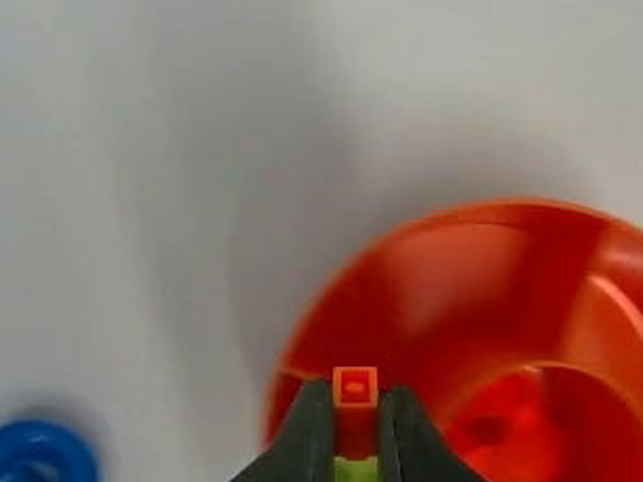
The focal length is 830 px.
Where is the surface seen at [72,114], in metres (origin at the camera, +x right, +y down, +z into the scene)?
(-0.095, -0.048, 0.326)

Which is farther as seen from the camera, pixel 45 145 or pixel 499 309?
pixel 45 145

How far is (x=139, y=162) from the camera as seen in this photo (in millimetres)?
325

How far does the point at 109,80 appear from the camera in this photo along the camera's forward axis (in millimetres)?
326

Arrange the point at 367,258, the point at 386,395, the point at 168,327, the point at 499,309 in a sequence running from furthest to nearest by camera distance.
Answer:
the point at 168,327 > the point at 499,309 > the point at 367,258 > the point at 386,395

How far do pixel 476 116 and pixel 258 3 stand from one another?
0.315ft

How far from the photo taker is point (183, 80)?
1.071 feet

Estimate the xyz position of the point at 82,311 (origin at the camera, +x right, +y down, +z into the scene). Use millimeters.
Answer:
(-92, 27, 323)

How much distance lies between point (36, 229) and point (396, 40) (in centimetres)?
15.8

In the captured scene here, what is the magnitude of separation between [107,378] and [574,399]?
0.18 m

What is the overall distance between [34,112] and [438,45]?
159 millimetres

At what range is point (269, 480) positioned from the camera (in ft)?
0.32

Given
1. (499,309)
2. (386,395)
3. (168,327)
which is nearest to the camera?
(386,395)

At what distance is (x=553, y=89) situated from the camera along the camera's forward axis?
0.33 metres

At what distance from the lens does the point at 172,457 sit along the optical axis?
1.051 feet

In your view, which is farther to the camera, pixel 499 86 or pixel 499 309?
pixel 499 86

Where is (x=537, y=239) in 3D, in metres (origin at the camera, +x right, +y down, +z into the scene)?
(0.074, 0.000, 0.279)

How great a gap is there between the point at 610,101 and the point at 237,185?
0.15 meters

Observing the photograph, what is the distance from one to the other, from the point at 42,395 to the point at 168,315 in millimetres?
57

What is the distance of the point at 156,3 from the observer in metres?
0.33

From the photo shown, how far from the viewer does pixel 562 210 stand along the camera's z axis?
0.771 ft

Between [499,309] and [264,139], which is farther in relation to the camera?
[264,139]

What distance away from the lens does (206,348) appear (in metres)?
0.32
